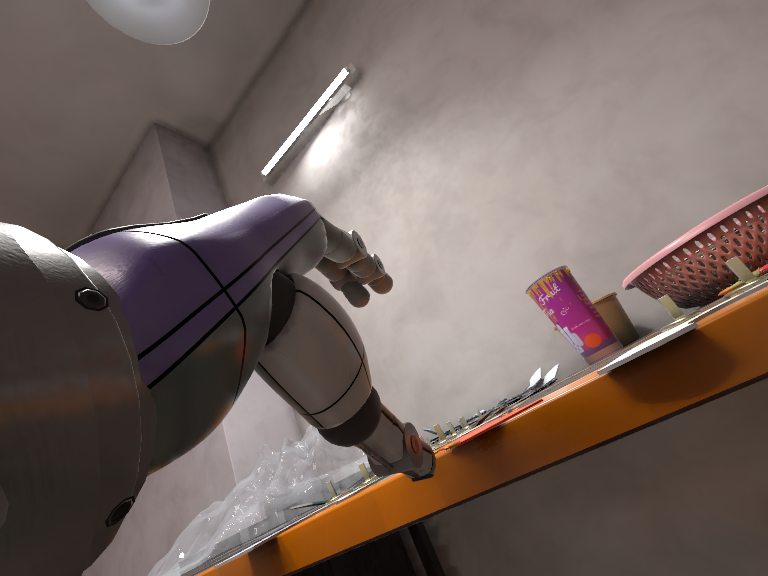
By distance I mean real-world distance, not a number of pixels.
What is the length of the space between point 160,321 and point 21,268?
19mm

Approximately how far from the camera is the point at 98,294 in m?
0.049

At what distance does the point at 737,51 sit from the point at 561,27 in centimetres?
38.3

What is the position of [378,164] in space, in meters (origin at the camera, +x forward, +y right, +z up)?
(1.189, -0.019, 0.430)

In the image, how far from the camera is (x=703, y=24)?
72.7 cm

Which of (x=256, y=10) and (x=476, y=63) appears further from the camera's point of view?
(x=256, y=10)

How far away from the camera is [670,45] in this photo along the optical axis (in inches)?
29.72

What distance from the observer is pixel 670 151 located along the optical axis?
729mm

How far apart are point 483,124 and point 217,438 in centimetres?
122.5

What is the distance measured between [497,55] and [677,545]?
1.229m

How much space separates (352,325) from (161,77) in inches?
79.27

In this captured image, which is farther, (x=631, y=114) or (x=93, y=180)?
(x=93, y=180)

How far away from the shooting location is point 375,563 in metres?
0.828

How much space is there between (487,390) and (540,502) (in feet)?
0.860

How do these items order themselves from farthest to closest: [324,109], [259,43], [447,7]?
[259,43]
[324,109]
[447,7]

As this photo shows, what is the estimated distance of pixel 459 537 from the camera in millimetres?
866

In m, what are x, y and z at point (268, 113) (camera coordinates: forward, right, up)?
(1.621, -0.548, 0.828)

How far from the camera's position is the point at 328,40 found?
1439mm

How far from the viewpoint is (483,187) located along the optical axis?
958mm

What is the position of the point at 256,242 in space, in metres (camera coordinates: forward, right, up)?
(0.086, -0.032, 0.011)

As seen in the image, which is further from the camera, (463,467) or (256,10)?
(256,10)

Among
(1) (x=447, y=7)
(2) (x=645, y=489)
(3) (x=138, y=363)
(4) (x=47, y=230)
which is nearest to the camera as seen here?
(3) (x=138, y=363)

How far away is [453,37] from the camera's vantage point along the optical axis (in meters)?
1.083
